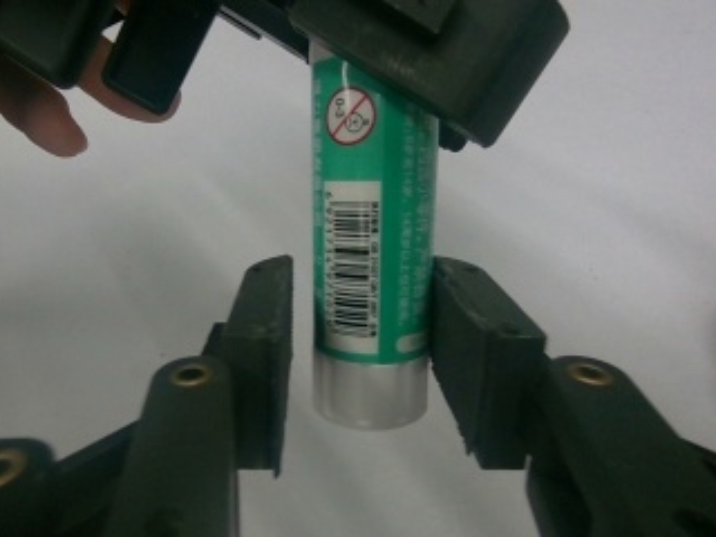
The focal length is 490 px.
Work out how far the surface at (701, 321) is from the camera's viewpoint. [inches] A rough figure will do. Return JSON.
=> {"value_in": 7}
Work out how far the surface at (705, 79) is from the camera's viewpoint. [inches] A rough figure will do. Return JSON.
=> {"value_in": 10}
Work out how far the surface at (672, 133) is from the camera's viewpoint. [inches] A rough figure will do. Return JSON.
=> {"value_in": 9}
